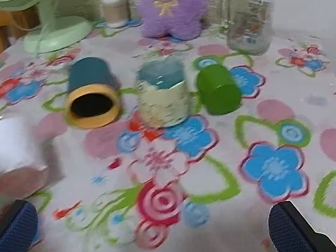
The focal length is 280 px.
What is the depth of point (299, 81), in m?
0.40
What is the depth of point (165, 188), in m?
0.28
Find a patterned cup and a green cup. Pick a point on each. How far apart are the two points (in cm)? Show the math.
Patterned cup: at (164, 95), depth ≈ 31.0 cm
Green cup: at (218, 90), depth ≈ 33.2 cm
Gap in the image plane ≈ 6.7 cm
Depth gap = 33.2 − 31.0 = 2.2 cm
Straight-line distance = √(gap in the image plane² + depth gap²) = √(6.7² + 2.2²) = 7.1 cm
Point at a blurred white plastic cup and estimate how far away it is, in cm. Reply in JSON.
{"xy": [11, 152], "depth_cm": 24.8}
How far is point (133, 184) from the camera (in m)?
0.29
